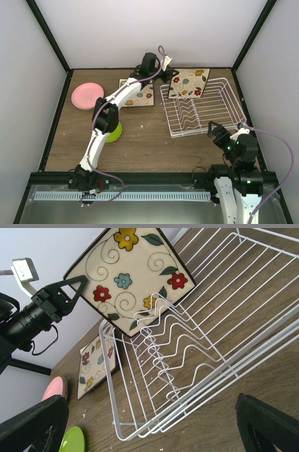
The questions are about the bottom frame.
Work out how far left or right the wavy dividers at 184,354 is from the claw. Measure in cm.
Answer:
Should be 7.2 cm to the right.
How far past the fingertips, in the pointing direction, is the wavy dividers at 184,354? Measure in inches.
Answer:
The wavy dividers at 184,354: 10.7 in.
